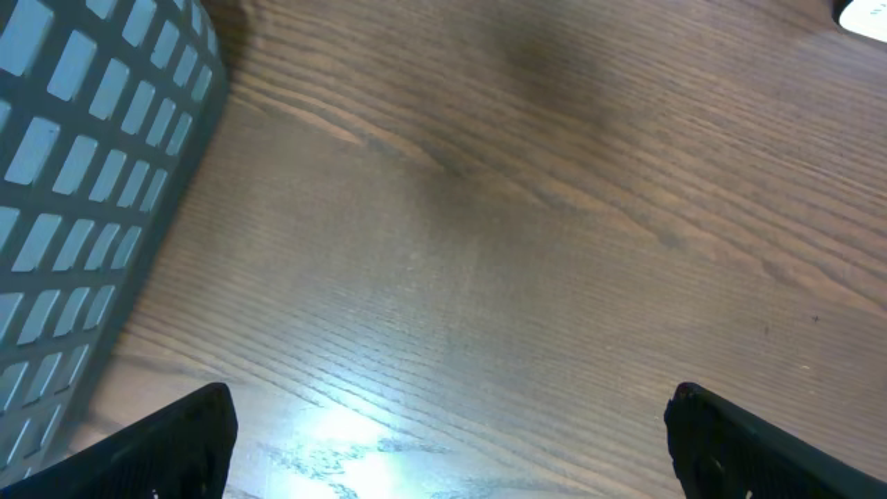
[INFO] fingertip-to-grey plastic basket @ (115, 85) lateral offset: left 14.7cm
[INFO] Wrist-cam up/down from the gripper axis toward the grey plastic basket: up
